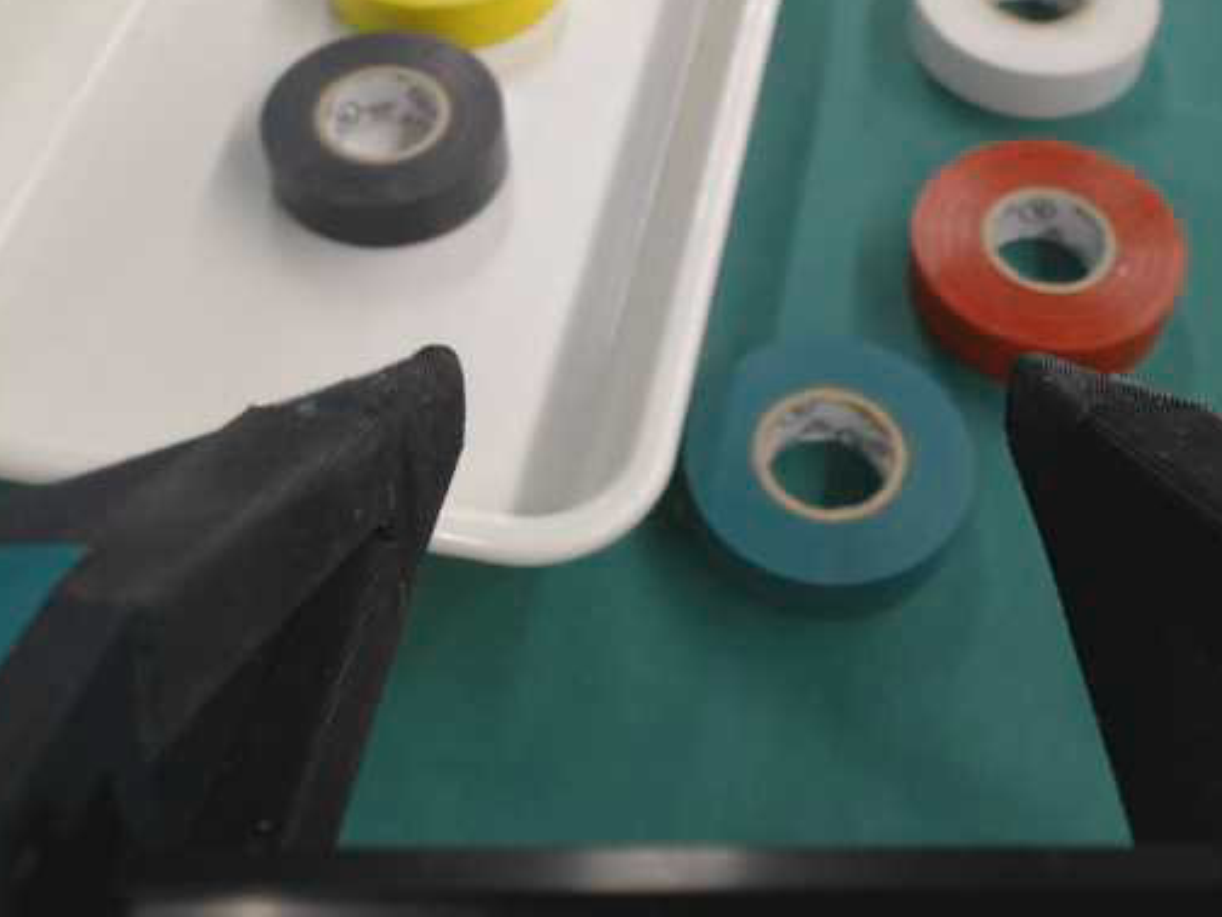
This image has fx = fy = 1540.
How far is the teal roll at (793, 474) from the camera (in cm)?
36.8
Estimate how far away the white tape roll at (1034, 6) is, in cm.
46.6
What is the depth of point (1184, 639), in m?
0.13
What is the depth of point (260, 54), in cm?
46.7
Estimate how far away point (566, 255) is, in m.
0.42
